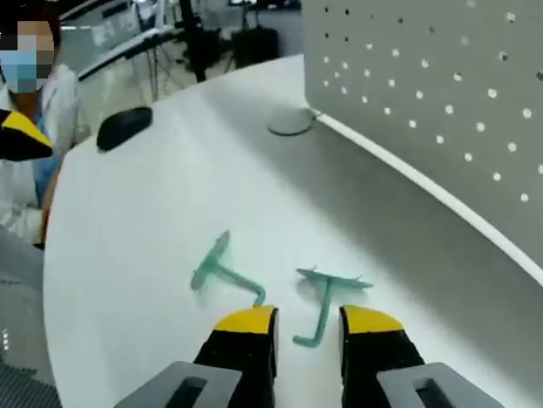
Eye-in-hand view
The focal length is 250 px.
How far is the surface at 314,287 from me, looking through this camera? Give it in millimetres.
Around 143mm.
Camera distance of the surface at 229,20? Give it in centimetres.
Around 377.8cm.
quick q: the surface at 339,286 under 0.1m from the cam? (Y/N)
N
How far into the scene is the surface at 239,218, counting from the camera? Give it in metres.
Depth: 0.187m.
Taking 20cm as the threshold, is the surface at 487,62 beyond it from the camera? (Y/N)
N
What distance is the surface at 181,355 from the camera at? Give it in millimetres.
Close to 122mm.
